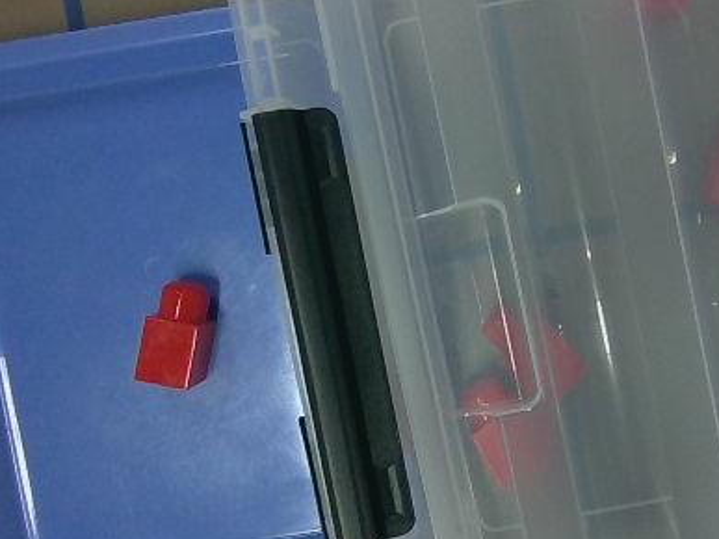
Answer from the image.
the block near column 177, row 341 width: 38 millimeters.
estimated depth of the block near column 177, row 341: 482 millimeters.
